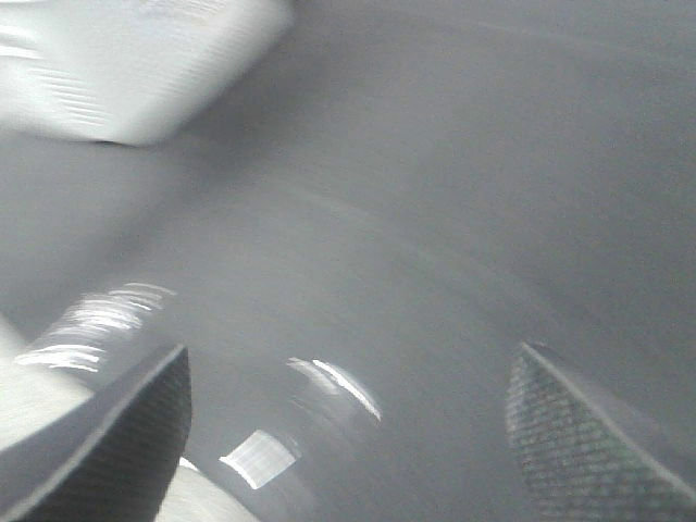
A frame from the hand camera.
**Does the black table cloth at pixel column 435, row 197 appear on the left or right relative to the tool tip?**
Right.

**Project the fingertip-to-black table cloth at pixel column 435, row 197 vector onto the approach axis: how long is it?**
0.358 m.

